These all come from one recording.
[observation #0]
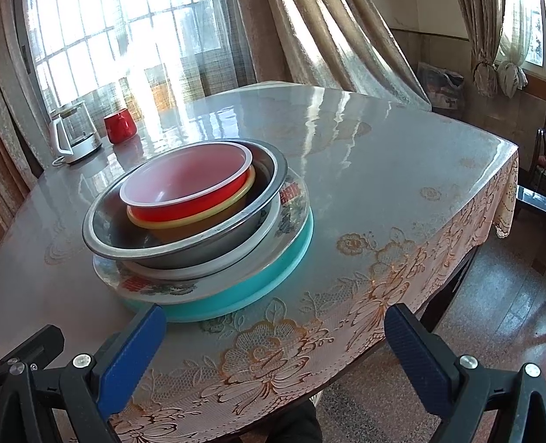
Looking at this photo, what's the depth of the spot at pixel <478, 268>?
40.2 inches
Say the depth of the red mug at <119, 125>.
23.6 inches
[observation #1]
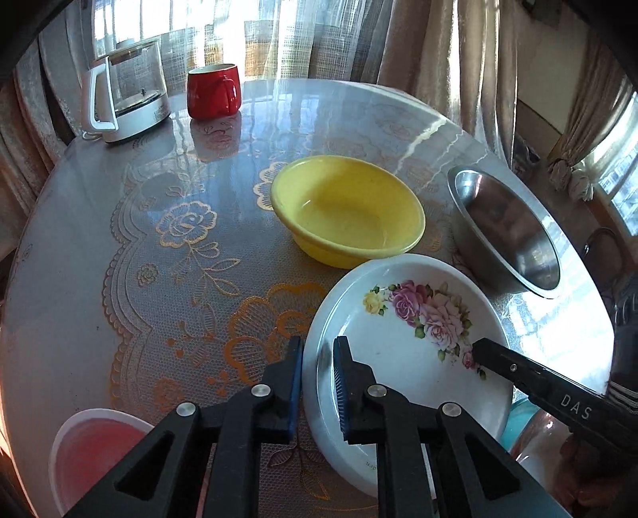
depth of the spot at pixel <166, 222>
7.3 inches
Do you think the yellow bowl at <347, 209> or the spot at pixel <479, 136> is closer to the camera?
the yellow bowl at <347, 209>
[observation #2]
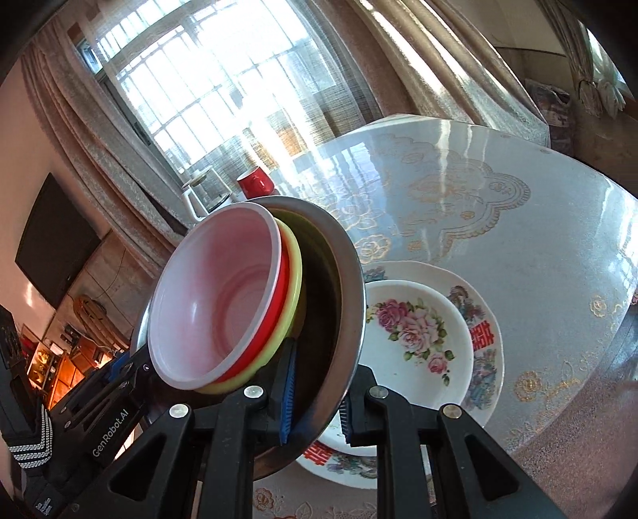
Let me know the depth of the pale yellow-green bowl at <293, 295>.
4.4 inches
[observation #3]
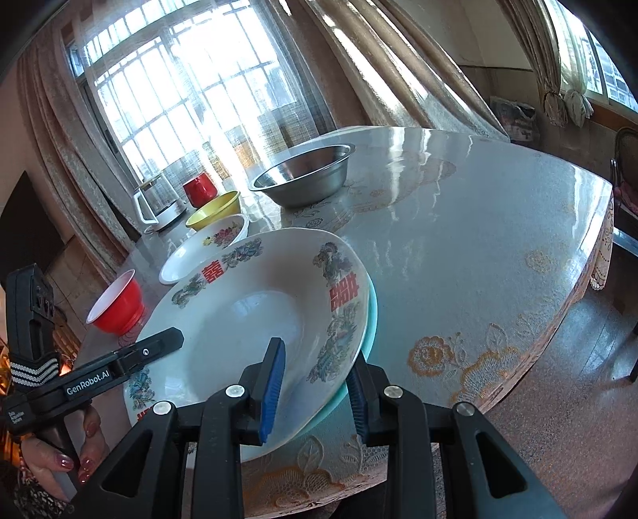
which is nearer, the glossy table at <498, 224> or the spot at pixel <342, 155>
the glossy table at <498, 224>
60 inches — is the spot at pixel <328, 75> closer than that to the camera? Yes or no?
yes
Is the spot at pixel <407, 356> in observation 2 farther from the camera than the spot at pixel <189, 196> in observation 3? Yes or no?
no
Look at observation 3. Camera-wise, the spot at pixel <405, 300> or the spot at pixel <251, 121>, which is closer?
the spot at pixel <405, 300>
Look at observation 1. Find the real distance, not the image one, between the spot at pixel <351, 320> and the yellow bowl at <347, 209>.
4.4 inches
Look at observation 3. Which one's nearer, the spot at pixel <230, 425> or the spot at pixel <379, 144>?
the spot at pixel <230, 425>
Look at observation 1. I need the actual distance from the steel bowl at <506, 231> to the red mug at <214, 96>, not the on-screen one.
16.9 inches
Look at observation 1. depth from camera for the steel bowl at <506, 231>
8.8 inches
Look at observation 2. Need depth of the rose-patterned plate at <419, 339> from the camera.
7.7 inches
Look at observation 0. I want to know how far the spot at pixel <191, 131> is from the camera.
22.9 inches
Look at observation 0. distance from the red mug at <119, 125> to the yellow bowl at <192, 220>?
24.4 inches
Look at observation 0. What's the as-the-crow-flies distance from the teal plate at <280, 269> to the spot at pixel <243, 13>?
47.3 inches
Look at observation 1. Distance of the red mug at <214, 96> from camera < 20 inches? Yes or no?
yes
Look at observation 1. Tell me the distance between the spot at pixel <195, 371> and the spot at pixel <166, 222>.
5.3 inches
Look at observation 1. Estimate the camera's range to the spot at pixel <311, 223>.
7.9 inches
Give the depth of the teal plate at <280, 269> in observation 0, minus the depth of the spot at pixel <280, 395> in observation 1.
4.1 inches
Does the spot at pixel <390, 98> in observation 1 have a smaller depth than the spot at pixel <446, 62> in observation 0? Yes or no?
yes
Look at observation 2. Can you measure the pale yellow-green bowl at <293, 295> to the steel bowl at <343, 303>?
1.0 inches
